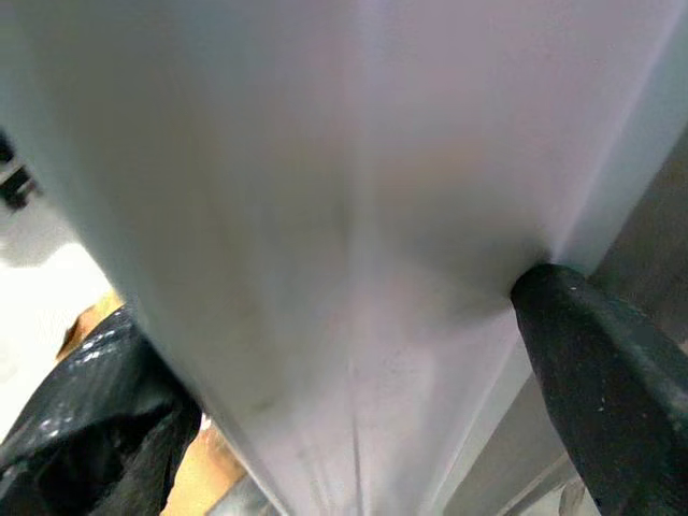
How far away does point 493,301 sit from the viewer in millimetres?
94

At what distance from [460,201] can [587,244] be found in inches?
1.41

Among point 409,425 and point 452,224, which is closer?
point 452,224

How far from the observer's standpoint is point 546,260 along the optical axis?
88 millimetres

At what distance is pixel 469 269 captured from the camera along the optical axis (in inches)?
3.39

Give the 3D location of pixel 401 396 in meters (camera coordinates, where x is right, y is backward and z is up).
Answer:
(0.015, -0.116, -0.038)

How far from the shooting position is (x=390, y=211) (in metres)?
0.071

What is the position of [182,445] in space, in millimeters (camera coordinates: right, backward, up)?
(-26, -70, -31)

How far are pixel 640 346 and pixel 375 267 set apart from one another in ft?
0.139

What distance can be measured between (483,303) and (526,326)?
12mm

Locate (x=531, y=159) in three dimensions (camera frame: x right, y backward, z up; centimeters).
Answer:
(3.2, -7.3, 1.6)

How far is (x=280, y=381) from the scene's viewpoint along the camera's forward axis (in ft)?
0.286

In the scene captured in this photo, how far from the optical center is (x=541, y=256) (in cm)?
8.7

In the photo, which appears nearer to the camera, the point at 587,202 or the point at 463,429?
the point at 587,202

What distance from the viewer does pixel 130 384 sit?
0.197 ft

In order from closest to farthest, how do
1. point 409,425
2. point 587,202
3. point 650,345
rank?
point 650,345 → point 587,202 → point 409,425

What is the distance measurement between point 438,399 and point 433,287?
52mm

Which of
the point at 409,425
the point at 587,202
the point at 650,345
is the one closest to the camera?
the point at 650,345

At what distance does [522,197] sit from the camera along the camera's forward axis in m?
0.077

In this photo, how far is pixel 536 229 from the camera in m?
0.083

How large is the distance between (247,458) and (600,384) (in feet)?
0.251

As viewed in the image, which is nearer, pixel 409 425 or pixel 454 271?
pixel 454 271

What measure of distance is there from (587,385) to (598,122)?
4.3 cm
